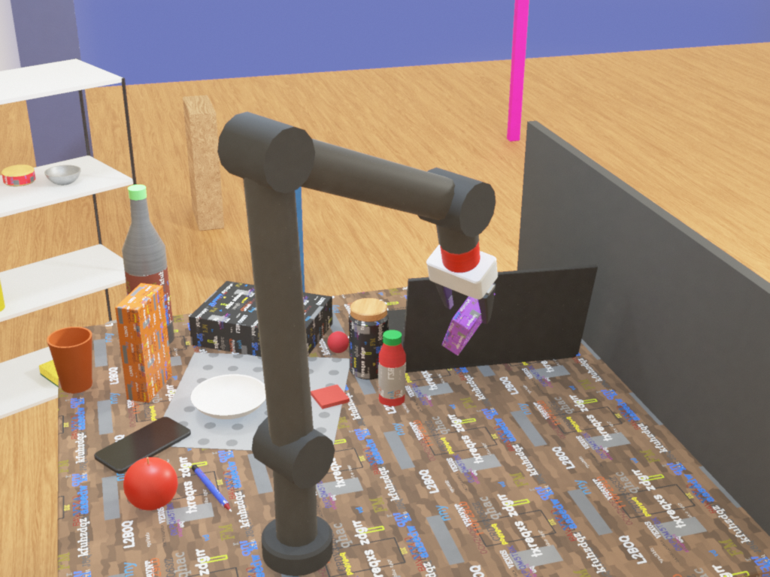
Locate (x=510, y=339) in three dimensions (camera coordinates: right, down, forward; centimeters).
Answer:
(22.1, 8.9, 176.9)

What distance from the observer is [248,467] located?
1527 mm

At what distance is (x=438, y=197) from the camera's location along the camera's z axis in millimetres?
1236

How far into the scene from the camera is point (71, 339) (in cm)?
172.9

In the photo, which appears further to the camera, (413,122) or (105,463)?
(413,122)

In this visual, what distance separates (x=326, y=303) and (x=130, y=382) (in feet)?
1.307

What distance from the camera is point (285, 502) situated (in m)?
1.286

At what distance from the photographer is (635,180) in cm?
444.5

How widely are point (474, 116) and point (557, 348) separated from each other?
3.663 meters

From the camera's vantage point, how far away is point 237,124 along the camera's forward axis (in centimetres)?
107.9

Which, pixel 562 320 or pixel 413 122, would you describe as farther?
pixel 413 122

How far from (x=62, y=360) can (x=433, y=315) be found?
2.047 ft

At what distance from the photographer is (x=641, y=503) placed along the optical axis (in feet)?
4.769

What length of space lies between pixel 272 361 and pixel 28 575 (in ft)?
4.304

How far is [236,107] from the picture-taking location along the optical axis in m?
5.439

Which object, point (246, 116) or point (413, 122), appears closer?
point (246, 116)

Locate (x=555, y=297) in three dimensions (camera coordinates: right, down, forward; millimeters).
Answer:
(292, 16, 1725)
